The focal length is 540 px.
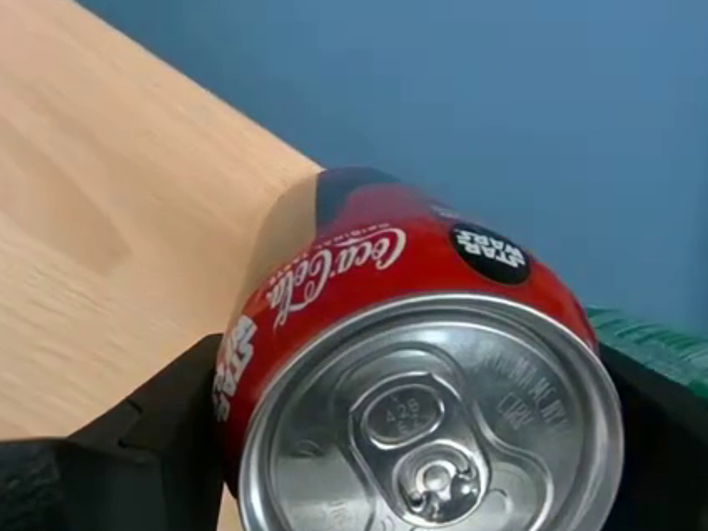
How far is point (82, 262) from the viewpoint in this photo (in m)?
0.176

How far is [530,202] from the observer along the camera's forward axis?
0.819ft

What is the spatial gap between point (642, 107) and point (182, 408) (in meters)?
0.262

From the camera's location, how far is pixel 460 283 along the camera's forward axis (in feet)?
0.240

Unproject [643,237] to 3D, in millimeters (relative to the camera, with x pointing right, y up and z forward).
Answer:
(140, 13, 262)

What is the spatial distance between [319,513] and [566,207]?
8.43 inches

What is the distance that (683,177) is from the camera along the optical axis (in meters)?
0.264

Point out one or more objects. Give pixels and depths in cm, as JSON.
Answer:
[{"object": "red cola can", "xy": [416, 419], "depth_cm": 7.6}]

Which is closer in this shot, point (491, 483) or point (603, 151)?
point (491, 483)

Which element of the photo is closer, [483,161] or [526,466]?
[526,466]

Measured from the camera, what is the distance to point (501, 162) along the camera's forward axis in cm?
24.6

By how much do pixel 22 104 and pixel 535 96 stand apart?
0.668 feet

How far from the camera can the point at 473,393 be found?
0.077m

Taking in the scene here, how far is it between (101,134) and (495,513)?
161 millimetres

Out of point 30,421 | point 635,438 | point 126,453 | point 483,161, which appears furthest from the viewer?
point 483,161

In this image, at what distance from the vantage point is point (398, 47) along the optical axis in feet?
0.766

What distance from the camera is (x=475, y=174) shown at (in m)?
0.244

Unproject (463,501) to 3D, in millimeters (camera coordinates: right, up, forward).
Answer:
(16, -35, 79)
